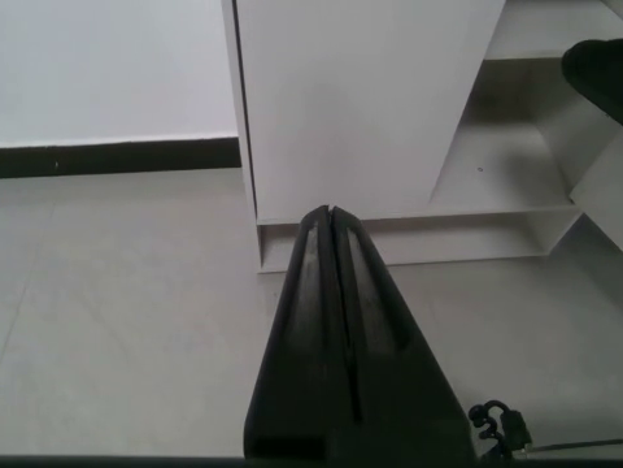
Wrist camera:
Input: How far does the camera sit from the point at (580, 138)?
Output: 684 mm
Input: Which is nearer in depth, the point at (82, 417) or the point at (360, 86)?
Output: the point at (360, 86)
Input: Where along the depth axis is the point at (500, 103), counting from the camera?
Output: 826 mm
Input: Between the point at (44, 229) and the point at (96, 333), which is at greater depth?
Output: the point at (44, 229)
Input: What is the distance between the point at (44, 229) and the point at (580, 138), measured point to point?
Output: 953 mm
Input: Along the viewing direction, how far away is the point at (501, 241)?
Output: 834 mm
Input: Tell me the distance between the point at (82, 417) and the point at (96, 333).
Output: 133 mm
